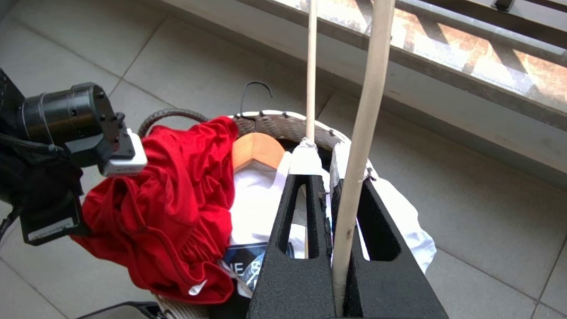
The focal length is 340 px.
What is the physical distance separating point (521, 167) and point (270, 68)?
0.633 m

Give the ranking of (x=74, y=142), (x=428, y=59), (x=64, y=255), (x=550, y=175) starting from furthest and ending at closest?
(x=64, y=255) → (x=550, y=175) → (x=428, y=59) → (x=74, y=142)

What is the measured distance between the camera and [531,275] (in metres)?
0.659

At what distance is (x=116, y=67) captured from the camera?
1.047 metres

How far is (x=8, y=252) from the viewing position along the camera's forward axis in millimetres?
943

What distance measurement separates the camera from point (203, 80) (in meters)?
0.966

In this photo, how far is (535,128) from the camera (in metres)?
0.558

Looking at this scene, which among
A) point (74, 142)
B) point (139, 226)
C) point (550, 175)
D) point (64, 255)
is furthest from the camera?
point (64, 255)

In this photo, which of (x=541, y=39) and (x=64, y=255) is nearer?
(x=541, y=39)

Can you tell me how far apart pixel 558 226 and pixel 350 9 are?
1.953 feet

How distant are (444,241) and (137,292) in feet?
2.344

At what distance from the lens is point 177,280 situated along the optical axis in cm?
40.0

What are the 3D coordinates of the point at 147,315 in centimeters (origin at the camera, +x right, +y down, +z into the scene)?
(-21.9, 25.2, 55.9)

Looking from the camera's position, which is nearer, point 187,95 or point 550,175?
point 550,175

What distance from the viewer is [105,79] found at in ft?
3.434

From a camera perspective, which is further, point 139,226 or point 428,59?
point 428,59

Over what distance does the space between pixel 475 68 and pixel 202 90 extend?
67.7cm

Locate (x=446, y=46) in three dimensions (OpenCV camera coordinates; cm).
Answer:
(26.3, -18.2, 55.0)

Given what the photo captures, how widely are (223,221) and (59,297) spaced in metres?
0.692

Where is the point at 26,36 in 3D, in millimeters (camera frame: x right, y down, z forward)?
(-843, -404, 1167)

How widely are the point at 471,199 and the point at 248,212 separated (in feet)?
1.686

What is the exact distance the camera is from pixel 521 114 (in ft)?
1.784

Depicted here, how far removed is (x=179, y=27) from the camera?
1034 millimetres
